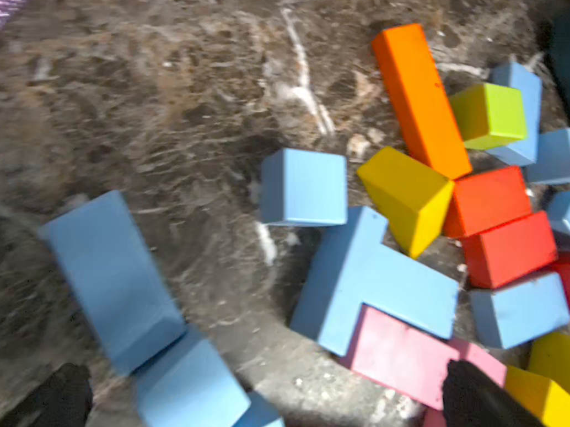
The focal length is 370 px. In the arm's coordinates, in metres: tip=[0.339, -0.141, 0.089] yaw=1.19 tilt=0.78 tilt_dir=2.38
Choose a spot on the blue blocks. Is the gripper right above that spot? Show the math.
Blue blocks: at (111, 277)
Spot straight below the gripper: (218, 345)
Gap right in the picture ≈ -0.039 m
Gap up in the picture ≈ 0.022 m
Picture right, in the arm's axes = (cos(yaw), sin(yaw)) = (cos(1.19), sin(1.19)) = (0.372, 0.928)
Picture up, in the arm's axes = (-sin(yaw), cos(yaw)) = (-0.928, 0.372)
Move = gap right * picture right + gap up * picture up = -0.039 * (0.372, 0.928) + 0.022 * (-0.928, 0.372) = (-0.035, -0.028) m
Goal = tip + move = (0.339, -0.141) + (-0.035, -0.028) = (0.304, -0.169) m
Length of the move = sqrt((-0.035)^2 + (-0.028)^2) = 0.045 m
Lined up (within 0.02 m)? 0.045 >= 0.02, so no
